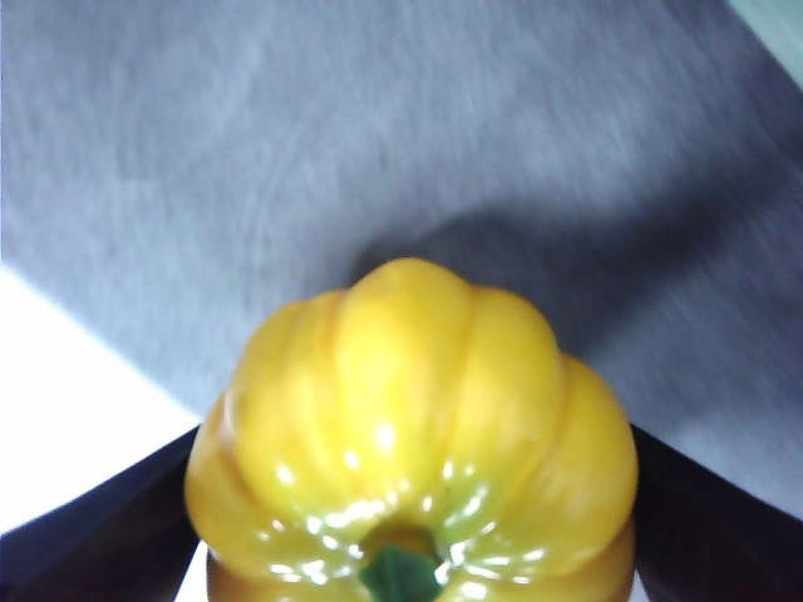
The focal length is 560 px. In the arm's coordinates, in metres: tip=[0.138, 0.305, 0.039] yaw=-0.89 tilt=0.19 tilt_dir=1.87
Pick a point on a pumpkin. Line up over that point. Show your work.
Pumpkin: at (414, 425)
Spot straight below the gripper: (416, 435)
Error right in the image ≈ 0.005 m
Error up in the image ≈ 0.024 m
Image right, in the arm's axes = (cos(yaw), sin(yaw)) = (cos(-0.89), sin(-0.89)) = (0.629, -0.777)
Image up, in the arm's axes = (-sin(yaw), cos(yaw)) = (0.777, 0.629)
Move = error right * image right + error up * image up = 0.005 * (0.629, -0.777) + 0.024 * (0.777, 0.629) = (0.022, 0.011) m
New position = tip + move = (0.138, 0.305) + (0.022, 0.011) = (0.160, 0.316) m
Length of the move = sqrt(0.022^2 + 0.011^2) = 0.025 m
Already lined up (within 0.02 m)? 0.025 >= 0.02, so no
